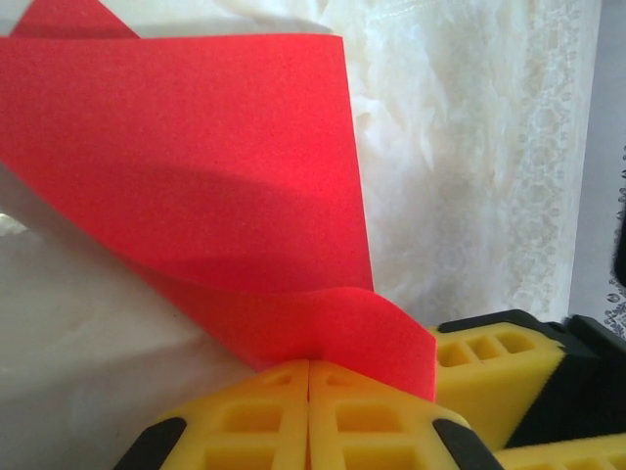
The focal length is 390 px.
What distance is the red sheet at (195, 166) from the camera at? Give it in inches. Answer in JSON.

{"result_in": 2.9}

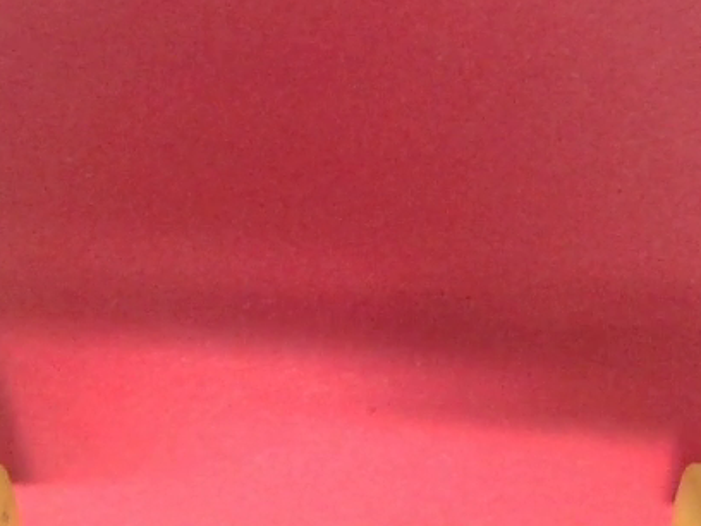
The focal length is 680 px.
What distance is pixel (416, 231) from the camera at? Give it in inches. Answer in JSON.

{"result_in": 3.3}

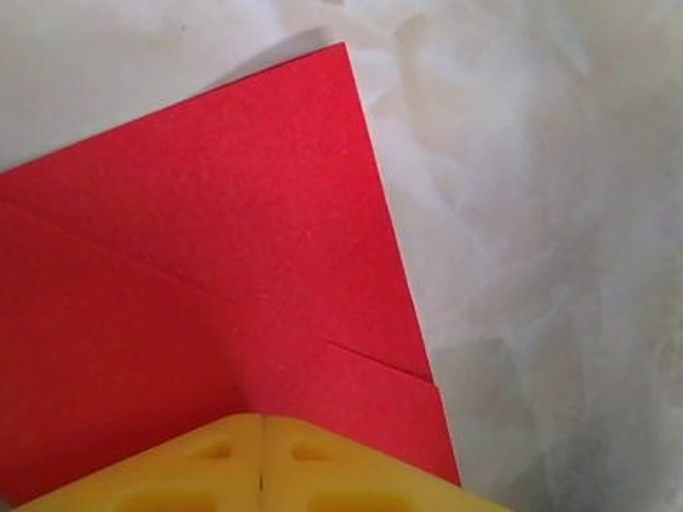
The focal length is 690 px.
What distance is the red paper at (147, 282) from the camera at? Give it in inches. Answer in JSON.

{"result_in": 3.2}

